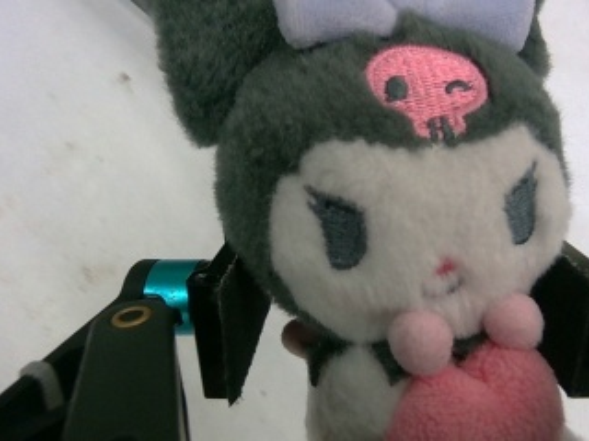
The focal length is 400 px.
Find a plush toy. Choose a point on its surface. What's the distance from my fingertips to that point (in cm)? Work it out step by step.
Where the fingertips would meet: at (373, 251), depth ≈ 11.2 cm
Plush toy: at (370, 105), depth ≈ 4.8 cm
Ahead = object depth - fingertip depth = 4.8 - 11.2 = -6.4 cm
Right of the fingertips ≈ -0.5 cm
Down from the fingertips ≈ -2.2 cm
Straight-line distance = √(ahead² + right² + down²) = √((-6.4)² + (-0.5)² + (-2.2)²) = 6.8 cm
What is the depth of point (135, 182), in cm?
21.4
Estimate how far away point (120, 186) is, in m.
0.21
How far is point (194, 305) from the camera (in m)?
0.08
